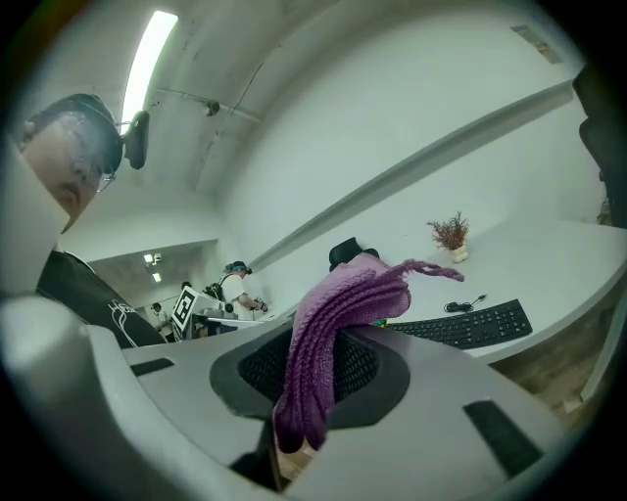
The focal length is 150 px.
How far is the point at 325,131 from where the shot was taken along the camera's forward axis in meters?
1.146

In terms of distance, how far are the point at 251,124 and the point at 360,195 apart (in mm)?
1794

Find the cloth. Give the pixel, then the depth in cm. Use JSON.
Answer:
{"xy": [337, 323], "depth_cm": 7.9}

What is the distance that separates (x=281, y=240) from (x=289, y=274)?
0.496 metres

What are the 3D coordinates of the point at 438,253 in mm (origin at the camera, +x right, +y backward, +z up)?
(943, -923, -43)

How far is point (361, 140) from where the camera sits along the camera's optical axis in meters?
1.005

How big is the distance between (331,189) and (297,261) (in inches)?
37.50

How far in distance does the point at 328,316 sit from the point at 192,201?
10.331 ft

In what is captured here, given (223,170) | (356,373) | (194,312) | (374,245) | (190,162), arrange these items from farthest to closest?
(223,170) > (190,162) > (374,245) > (194,312) > (356,373)

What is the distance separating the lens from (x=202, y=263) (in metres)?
2.803

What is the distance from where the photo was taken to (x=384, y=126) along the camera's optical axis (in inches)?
34.66

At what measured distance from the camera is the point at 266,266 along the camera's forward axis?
2164 mm

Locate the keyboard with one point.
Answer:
(459, 325)

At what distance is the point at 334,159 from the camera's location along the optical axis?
1.163 meters

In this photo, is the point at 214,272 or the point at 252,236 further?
the point at 214,272

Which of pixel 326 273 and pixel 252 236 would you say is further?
pixel 252 236

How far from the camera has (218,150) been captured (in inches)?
68.75

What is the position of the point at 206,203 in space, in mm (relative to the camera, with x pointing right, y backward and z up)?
(-2015, -2386, 854)

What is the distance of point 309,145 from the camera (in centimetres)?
126.7
